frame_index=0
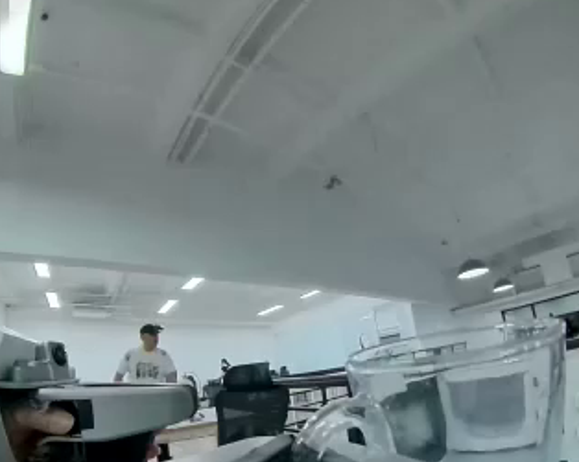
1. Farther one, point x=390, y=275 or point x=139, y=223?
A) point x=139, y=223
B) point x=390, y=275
B
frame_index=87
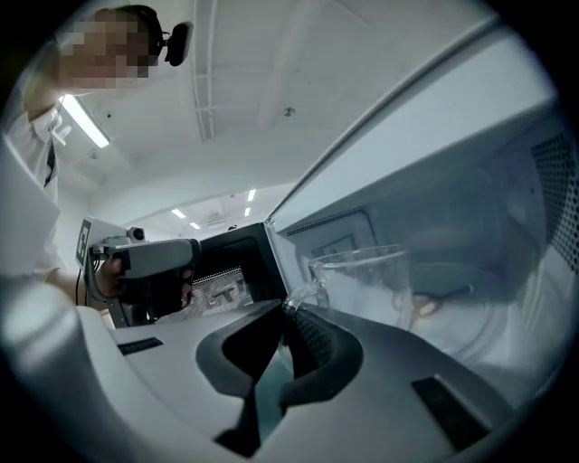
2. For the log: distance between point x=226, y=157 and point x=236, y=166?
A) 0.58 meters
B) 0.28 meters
B
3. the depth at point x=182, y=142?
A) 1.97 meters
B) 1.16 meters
A
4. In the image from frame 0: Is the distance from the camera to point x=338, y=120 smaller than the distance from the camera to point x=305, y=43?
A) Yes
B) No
B
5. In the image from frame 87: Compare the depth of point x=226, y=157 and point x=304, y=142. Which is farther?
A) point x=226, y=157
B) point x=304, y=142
B
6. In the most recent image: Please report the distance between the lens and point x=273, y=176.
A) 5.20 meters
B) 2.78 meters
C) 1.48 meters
B
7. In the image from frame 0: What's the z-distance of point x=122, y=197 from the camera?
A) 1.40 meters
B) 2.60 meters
B
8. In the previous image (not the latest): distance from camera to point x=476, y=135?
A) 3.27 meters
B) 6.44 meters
A
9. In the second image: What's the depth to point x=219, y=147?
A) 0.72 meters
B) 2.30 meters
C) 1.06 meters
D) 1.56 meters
B
